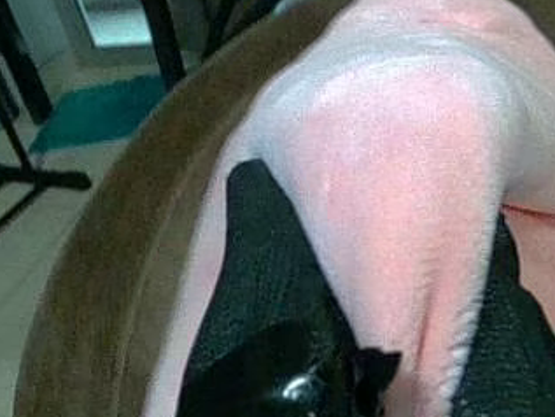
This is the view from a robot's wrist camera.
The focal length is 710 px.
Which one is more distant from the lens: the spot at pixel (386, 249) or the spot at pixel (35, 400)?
the spot at pixel (35, 400)

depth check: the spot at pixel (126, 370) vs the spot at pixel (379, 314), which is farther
the spot at pixel (126, 370)

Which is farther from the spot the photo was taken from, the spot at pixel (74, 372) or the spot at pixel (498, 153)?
the spot at pixel (74, 372)

